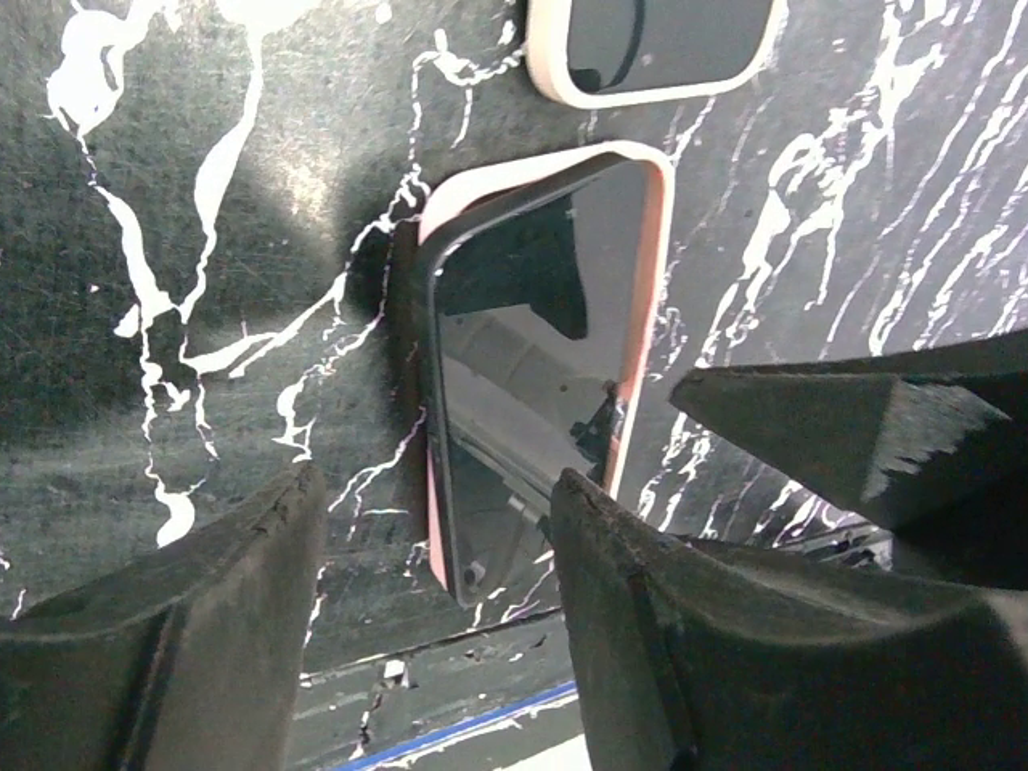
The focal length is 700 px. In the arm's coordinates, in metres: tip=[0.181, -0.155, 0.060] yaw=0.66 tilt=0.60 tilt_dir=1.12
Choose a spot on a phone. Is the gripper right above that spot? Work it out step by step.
Phone: at (620, 52)
Spot straight below the gripper: (340, 368)
Error right in the picture ≈ 0.071 m
Error up in the picture ≈ 0.072 m
Picture right, in the arm's axes = (cos(yaw), sin(yaw)) = (cos(0.66), sin(0.66)) = (0.790, 0.613)
Picture up, in the arm's axes = (-sin(yaw), cos(yaw)) = (-0.613, 0.790)
Move = error right × picture right + error up × picture up = 0.071 × (0.790, 0.613) + 0.072 × (-0.613, 0.790) = (0.012, 0.100) m
Goal = tip + move = (0.181, -0.155) + (0.012, 0.100) = (0.193, -0.055) m
Distance to move = √(0.012² + 0.100²) = 0.101 m
Lined up (within 0.02 m)? 0.101 ≥ 0.02, so no
